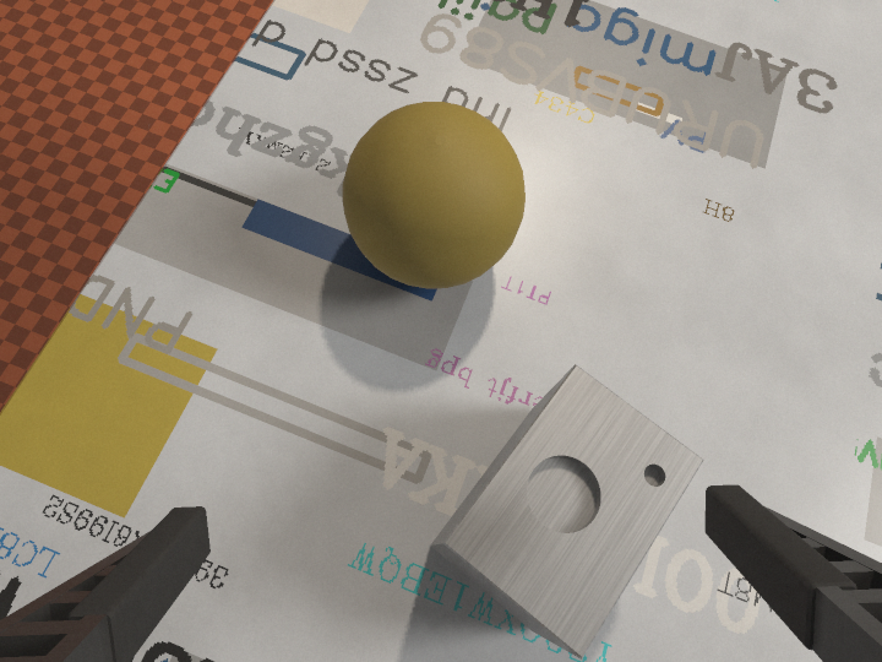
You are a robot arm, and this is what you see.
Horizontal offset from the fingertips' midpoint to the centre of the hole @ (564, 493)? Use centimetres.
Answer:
3.3 centimeters
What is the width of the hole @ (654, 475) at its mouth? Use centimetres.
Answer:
0.6 centimeters
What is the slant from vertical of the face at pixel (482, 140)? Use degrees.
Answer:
66°
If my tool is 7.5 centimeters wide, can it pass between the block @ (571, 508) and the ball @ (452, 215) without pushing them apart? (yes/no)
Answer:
no
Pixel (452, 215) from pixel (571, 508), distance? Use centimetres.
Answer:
9.5 centimeters
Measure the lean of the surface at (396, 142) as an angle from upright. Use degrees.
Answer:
67°
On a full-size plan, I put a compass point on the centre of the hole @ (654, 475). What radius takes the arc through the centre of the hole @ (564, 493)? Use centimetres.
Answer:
2.6 centimeters
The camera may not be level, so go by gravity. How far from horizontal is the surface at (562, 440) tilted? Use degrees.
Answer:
0°
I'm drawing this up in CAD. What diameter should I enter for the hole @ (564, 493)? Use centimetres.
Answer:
2.1 centimeters
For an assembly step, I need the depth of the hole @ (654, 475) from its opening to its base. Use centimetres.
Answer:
0.4 centimeters
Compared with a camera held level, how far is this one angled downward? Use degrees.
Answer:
70°
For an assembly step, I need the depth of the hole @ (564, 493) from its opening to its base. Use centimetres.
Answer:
0.4 centimeters
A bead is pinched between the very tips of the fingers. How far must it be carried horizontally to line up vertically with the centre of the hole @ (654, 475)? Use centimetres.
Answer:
6.0 centimeters
